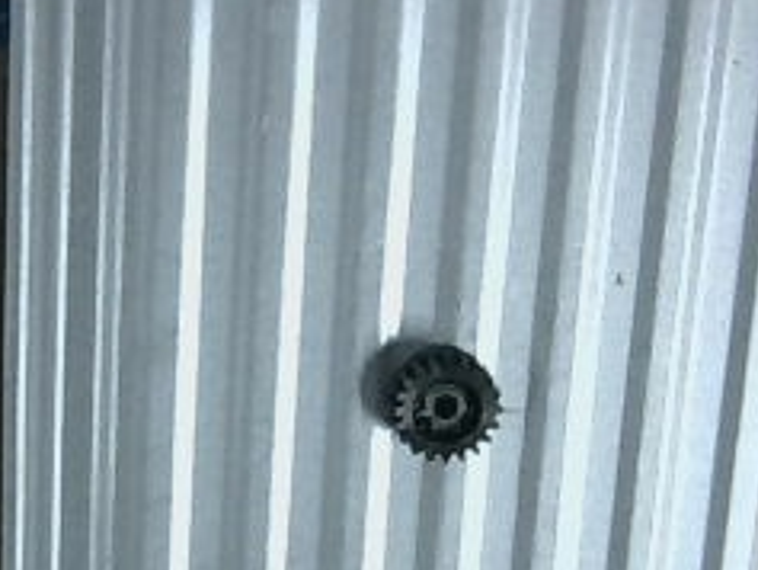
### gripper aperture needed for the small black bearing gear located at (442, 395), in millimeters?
Somewhere near 23 millimeters.

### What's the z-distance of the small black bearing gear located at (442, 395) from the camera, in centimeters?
Roughly 29.2 centimeters from the viewpoint.

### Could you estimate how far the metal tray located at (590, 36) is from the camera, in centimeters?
Its depth is about 28.6 centimeters.

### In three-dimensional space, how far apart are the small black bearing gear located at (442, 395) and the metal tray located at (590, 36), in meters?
Estimated: 0.075 meters.

